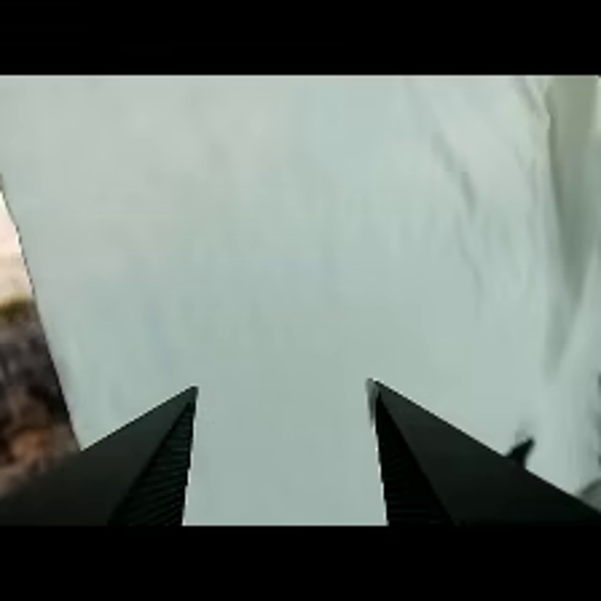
1. From the spot at pixel (401, 371), how far is the spot at pixel (511, 339), in centimetres? Just the number.
18.3
2. From the spot at pixel (398, 317), how far is the spot at pixel (564, 283), in centimetres? Just the number.
30.6
3. From the spot at pixel (242, 476), how far is the spot at pixel (540, 242), in centimetres? Just the number.
44.3
4. For this image, is the camera closer to the spot at pixel (242, 476) or not, when compared with the spot at pixel (540, 242)?
yes
